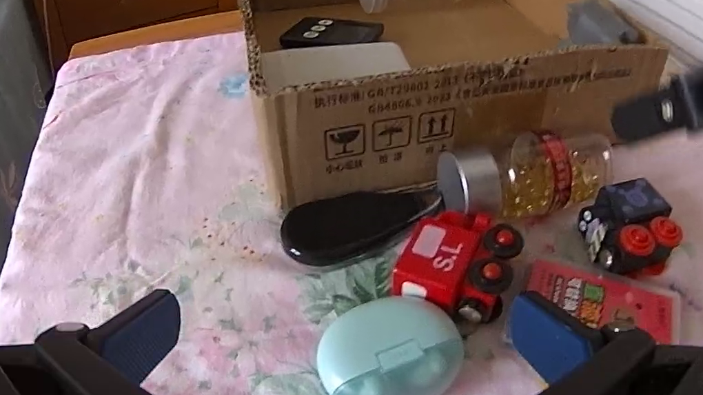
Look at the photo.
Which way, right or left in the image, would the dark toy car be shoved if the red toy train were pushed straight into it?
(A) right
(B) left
(A)
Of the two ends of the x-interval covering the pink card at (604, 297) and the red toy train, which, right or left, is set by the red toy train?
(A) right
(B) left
(B)
